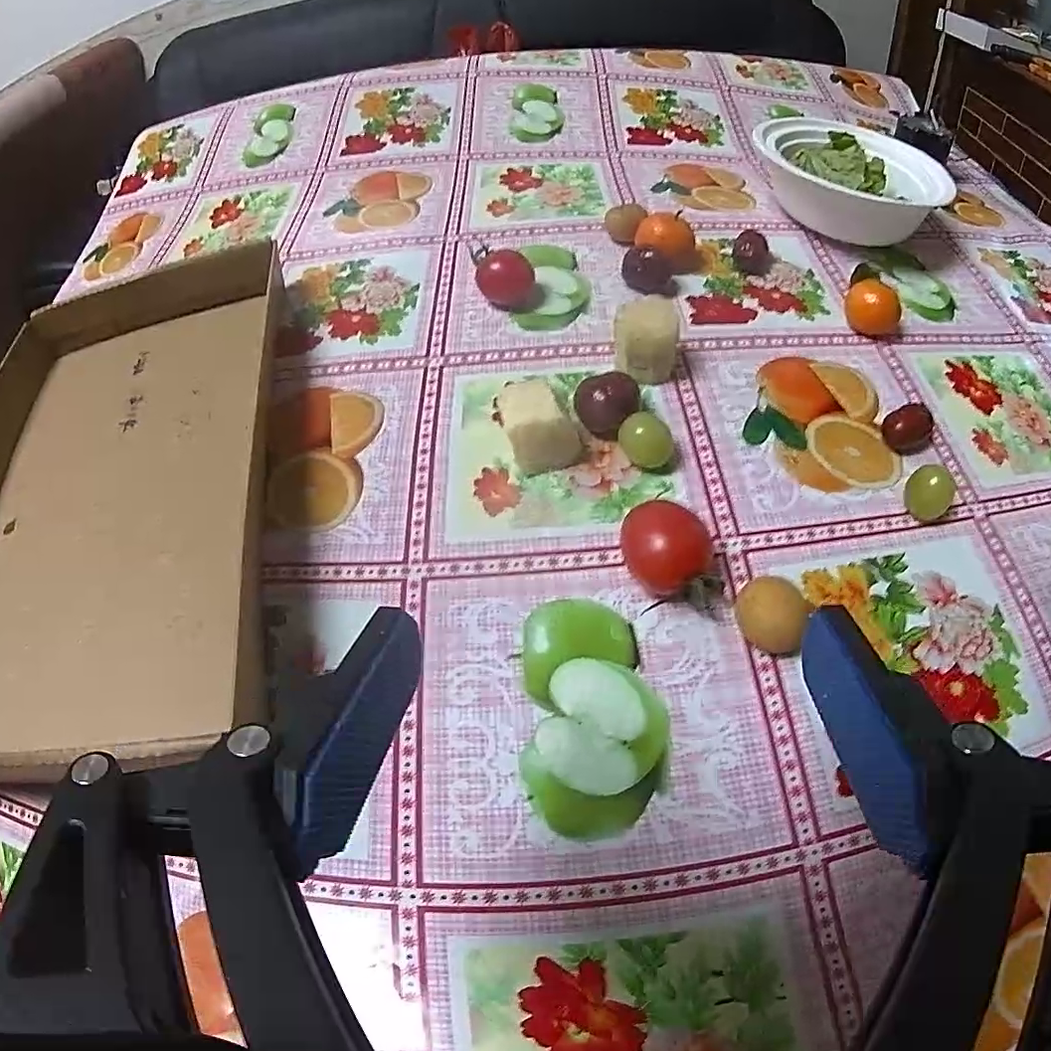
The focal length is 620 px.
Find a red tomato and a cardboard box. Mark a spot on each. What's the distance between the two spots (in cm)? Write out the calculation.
Red tomato: at (665, 543), depth ≈ 20.4 cm
Cardboard box: at (106, 543), depth ≈ 20.9 cm
Difference across the image ≈ 24.9 cm
Depth difference = 20.9 − 20.4 = 0.5 cm
Straight-line distance = √(difference across the image² + depth difference²) = √(24.9² + 0.5²) = 24.9 cm
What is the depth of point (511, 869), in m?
0.151
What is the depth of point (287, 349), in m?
0.306
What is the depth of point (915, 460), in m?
0.267
